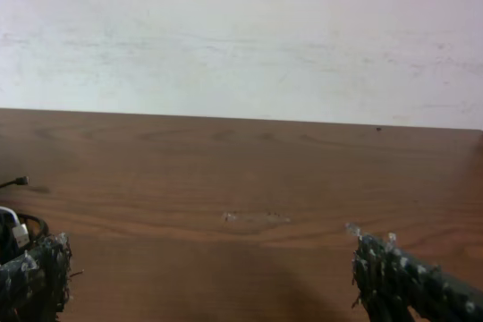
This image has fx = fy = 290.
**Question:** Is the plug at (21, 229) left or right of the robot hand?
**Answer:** left

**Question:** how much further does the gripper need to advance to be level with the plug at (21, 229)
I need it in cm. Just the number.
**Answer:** 17.7

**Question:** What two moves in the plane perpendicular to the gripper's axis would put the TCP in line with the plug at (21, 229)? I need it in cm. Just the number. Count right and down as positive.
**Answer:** -19.8, 12.6

